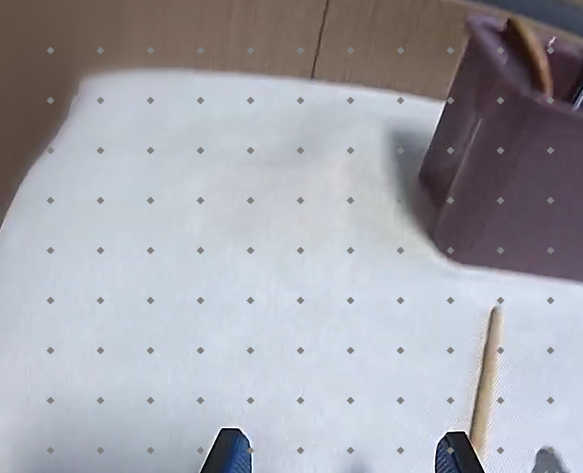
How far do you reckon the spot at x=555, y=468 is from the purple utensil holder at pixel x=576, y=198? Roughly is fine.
It's about 12 cm.
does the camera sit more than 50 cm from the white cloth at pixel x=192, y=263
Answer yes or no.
no
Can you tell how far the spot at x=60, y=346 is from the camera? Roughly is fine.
The spot at x=60, y=346 sits about 19 cm away.
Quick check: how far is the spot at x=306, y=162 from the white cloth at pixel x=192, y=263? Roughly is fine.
That's roughly 10 cm.
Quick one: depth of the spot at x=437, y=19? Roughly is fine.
I'd estimate 34 cm.
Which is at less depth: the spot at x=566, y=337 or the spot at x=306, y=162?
It looks like the spot at x=566, y=337 is nearer.
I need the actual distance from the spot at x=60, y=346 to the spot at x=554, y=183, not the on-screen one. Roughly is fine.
roughly 22 cm
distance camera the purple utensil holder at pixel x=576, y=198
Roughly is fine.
I'd say 21 cm.
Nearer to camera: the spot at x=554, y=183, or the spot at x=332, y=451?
Going with the spot at x=332, y=451.
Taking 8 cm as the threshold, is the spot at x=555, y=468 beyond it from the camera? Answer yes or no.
yes
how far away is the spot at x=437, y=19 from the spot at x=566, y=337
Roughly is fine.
Approximately 25 cm.
